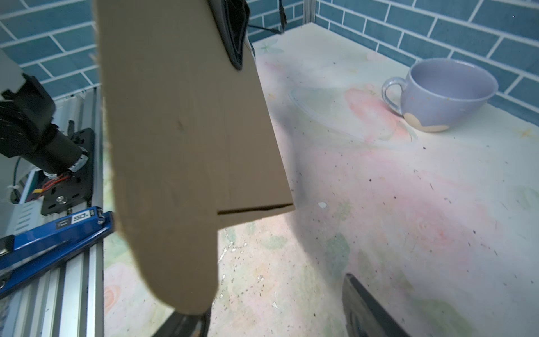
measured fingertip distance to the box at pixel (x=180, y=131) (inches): 3.2
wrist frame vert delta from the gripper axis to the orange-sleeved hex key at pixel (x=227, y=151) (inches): No orange-sleeved hex key visible.
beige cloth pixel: Not in frame.
